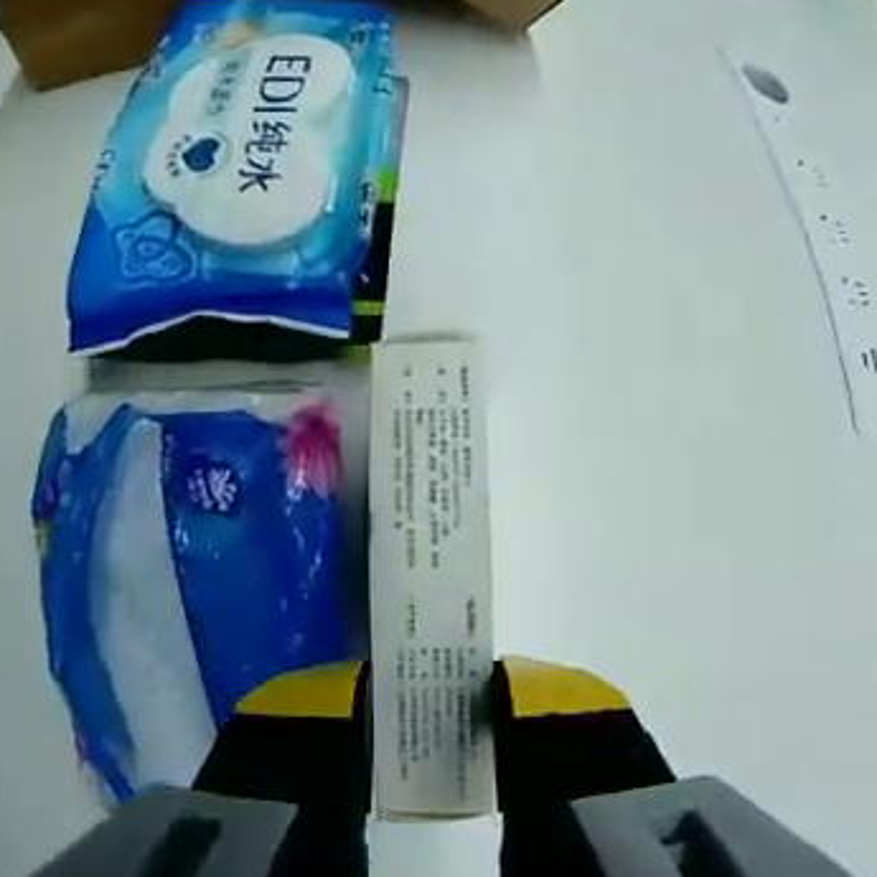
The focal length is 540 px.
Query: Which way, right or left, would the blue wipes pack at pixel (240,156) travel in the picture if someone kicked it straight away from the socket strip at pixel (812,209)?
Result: Left.
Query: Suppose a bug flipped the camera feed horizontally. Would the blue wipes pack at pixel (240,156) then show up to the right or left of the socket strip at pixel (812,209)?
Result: Right.
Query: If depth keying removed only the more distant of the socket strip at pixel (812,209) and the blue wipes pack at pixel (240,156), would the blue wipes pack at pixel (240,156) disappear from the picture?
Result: No.
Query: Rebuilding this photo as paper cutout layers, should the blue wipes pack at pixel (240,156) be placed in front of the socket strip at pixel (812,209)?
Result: Yes.
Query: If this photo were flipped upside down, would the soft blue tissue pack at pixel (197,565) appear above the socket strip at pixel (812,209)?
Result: Yes.
